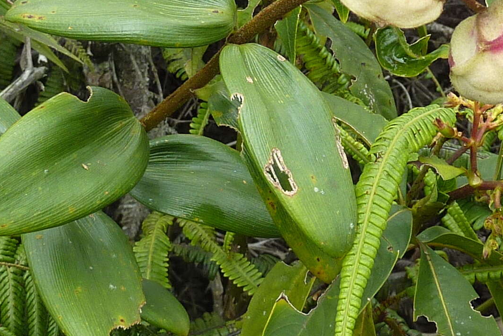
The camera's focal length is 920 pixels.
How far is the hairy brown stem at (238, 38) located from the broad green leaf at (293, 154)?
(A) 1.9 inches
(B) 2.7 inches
A
